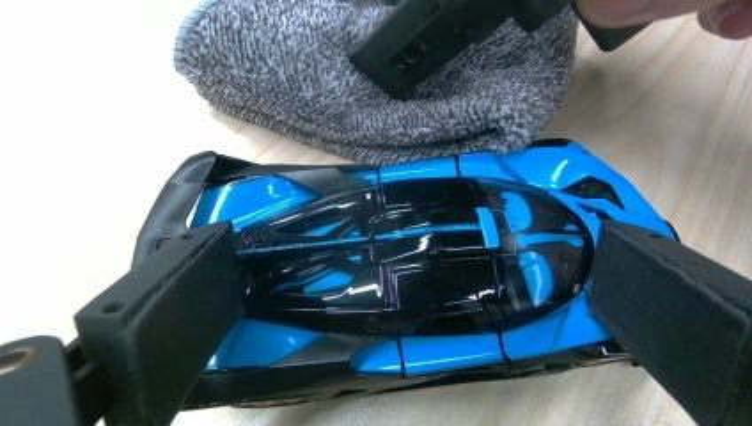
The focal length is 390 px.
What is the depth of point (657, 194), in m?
0.140
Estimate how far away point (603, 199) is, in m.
0.108
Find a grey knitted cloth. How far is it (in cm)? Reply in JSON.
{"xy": [261, 61], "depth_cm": 13.5}
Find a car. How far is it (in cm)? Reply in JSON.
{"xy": [415, 261], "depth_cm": 9.6}
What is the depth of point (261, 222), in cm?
10.4
